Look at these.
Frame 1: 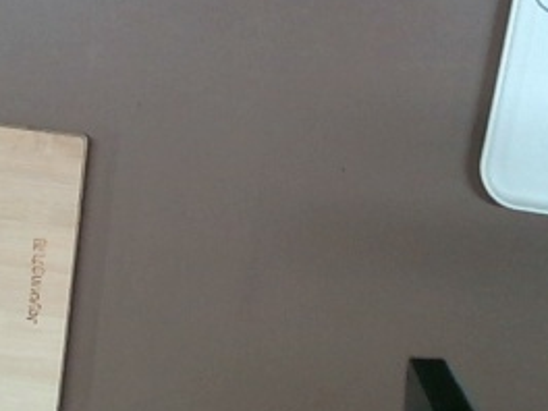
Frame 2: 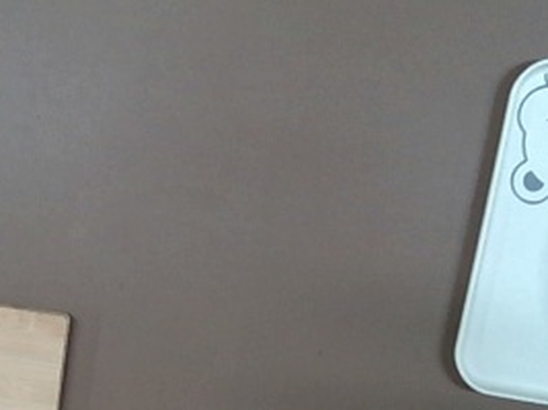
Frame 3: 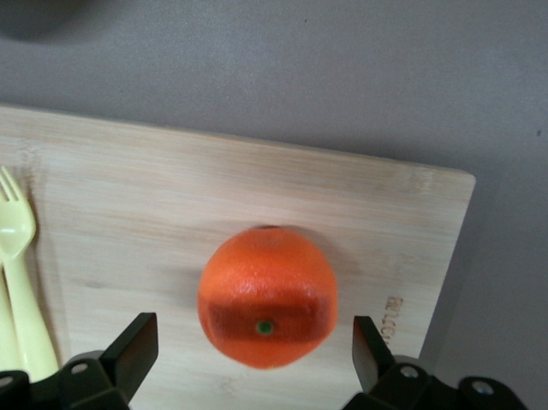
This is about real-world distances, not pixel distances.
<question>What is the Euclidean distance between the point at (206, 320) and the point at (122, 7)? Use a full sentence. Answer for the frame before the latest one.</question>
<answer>The direct distance between the point at (206, 320) and the point at (122, 7) works out to 25.4 centimeters.</answer>
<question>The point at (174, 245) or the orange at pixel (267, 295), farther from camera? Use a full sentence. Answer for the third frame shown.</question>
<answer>Between the point at (174, 245) and the orange at pixel (267, 295), the more distant from the lens is the point at (174, 245).</answer>
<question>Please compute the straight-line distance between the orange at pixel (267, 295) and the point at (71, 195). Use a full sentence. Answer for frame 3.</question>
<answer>The vector from the orange at pixel (267, 295) to the point at (71, 195) has a length of 13.9 centimeters.</answer>
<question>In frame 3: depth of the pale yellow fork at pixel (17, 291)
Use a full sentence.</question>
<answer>The pale yellow fork at pixel (17, 291) lies at roughly 21.4 centimeters from the camera.</answer>
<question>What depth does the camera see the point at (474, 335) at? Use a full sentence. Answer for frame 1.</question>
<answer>The depth of the point at (474, 335) is 68.1 centimeters.</answer>
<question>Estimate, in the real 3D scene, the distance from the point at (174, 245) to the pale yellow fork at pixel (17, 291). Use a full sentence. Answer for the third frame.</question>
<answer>The distance separating the point at (174, 245) and the pale yellow fork at pixel (17, 291) is roughly 10.9 centimeters.</answer>
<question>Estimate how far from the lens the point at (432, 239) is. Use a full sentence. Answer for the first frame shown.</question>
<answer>The point at (432, 239) lies at roughly 66.0 centimeters from the camera.</answer>
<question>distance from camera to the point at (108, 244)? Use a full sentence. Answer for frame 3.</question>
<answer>The camera is separated from the point at (108, 244) by 21.0 centimeters.</answer>
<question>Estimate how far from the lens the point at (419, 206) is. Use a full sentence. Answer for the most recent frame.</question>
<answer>The photo places the point at (419, 206) at a depth of 19.6 centimeters.</answer>
